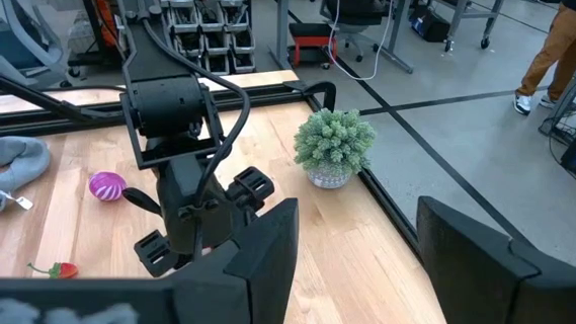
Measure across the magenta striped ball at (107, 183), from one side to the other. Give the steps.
Actual span ≈ 4.5 cm
Edges: (107, 172), (107, 199)
Span in the image = 199 − 172 = 27 px
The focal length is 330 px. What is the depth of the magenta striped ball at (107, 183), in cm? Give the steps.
Depth = focal length × actual span / span in the image = 330 × 4.5 / 27 = 55.0 cm
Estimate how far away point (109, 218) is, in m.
0.529
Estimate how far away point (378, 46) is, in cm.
336.8
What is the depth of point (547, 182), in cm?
205.9
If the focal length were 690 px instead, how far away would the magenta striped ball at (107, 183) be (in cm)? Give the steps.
Depth = focal length × actual span / span in the image = 690 × 4.5 / 27 = 115.0 cm
